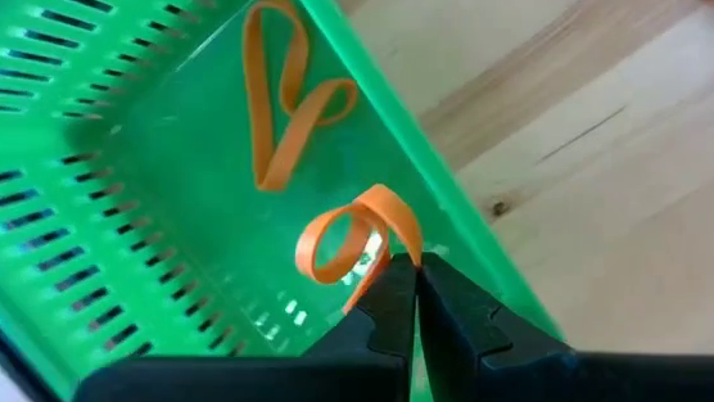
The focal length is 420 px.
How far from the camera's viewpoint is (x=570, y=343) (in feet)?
0.43

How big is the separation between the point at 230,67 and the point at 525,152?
0.10m

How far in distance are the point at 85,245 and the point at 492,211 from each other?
0.12 m

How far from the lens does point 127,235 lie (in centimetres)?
14.2

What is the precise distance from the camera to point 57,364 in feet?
0.36

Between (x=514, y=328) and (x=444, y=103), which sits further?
(x=444, y=103)

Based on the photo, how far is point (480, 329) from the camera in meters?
0.07

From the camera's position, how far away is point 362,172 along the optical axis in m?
0.13

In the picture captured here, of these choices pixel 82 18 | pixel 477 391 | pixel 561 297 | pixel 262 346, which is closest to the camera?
pixel 477 391

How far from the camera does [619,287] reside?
0.12 meters

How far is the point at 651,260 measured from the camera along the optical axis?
12.0 cm

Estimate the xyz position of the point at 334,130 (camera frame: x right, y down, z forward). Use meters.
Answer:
(-0.007, -0.022, 0.131)

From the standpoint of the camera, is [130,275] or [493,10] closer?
[493,10]

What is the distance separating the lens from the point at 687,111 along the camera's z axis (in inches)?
4.26

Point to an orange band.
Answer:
[351,239]

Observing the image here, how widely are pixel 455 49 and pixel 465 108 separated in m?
0.02

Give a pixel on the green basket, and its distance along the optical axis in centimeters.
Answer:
[82, 134], 14.2 centimeters

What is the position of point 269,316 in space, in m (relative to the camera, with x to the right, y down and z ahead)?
(-0.032, 0.042, 0.154)

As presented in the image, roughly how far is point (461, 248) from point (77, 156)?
13.0 cm
